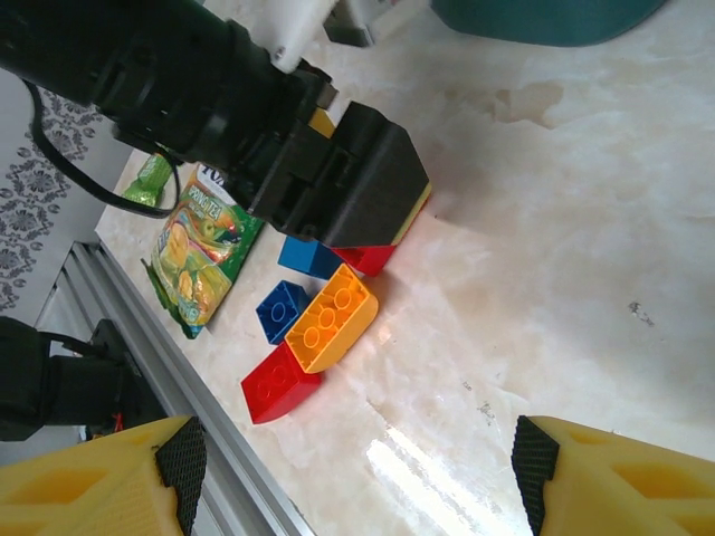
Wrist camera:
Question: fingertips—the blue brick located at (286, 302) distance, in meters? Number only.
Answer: 0.212

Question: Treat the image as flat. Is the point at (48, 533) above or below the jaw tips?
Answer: below

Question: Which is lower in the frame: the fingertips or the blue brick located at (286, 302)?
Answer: the fingertips

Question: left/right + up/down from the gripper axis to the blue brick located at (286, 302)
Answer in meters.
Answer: left by 0.048, down by 0.076

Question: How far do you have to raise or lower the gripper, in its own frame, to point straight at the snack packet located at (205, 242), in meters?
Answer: down by 0.062

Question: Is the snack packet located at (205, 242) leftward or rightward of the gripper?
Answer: left

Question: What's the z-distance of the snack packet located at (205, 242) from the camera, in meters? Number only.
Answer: 0.360

